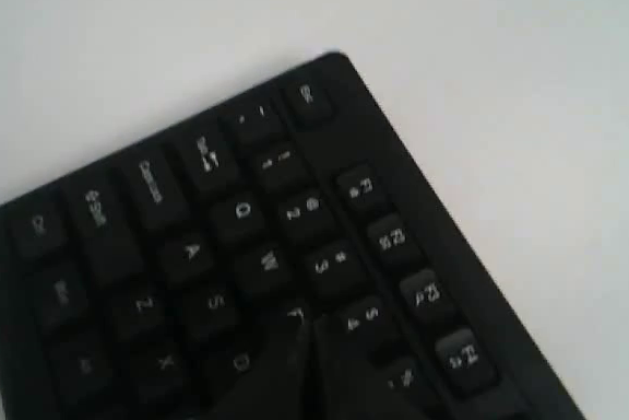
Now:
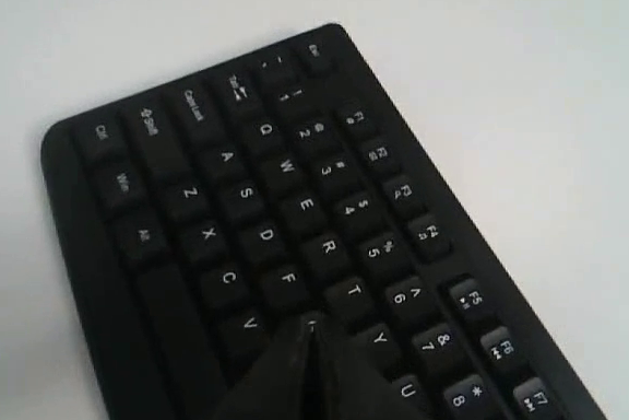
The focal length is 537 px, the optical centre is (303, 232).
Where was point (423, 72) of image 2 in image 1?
[457, 105]
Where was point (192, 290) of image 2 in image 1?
out of view
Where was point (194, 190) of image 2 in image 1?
[149, 301]
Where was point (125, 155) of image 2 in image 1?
[65, 253]
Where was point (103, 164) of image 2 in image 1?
[40, 266]
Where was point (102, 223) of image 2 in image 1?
[37, 347]
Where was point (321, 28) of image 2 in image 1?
[317, 61]
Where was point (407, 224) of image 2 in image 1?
[431, 345]
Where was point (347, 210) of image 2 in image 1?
[348, 325]
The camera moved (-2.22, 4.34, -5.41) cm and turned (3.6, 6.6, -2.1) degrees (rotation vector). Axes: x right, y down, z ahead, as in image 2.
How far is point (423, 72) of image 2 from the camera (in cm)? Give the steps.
Match in image 1: (457, 105)
Lens distortion: small
Without the rotation = (457, 105) rotated by (-3.6, -6.6, 2.1) degrees = (394, 147)
Disparity in y = 147 - 72 = 75 px
Pixels from centre = 147 - 232 = -85 px
Depth = (focal length * move down - pixels from centre * move ahead) / disparity = (537 * 4.34 - (-85) * (-5.41)) / 75 = (2330.58 - 459.85) / 75 = 1870.73 / 75 = 24.9 cm
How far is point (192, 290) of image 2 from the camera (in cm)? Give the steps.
Match in image 1: out of view, so can't triangulate
Depth ~ 19.0 cm
